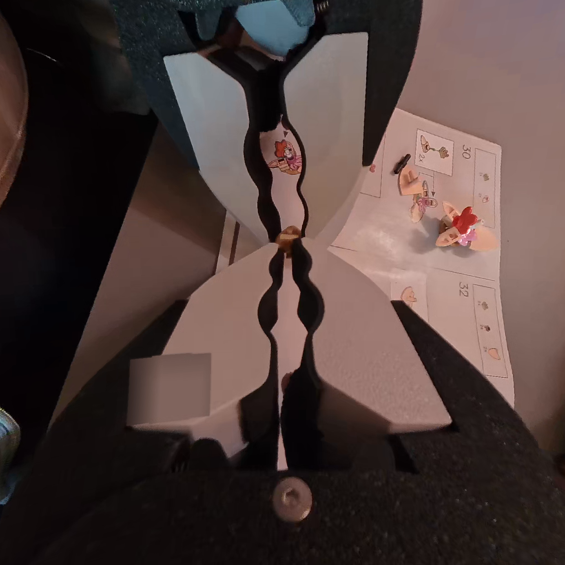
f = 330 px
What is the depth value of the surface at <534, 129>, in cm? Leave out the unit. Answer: 23.6
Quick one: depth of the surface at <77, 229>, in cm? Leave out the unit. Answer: 22.8
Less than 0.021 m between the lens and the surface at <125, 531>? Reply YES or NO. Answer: NO.
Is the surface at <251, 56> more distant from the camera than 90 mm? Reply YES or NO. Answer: YES.
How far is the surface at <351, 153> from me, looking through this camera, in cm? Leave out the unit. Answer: 11.4
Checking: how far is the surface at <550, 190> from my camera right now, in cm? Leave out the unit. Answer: 23.1
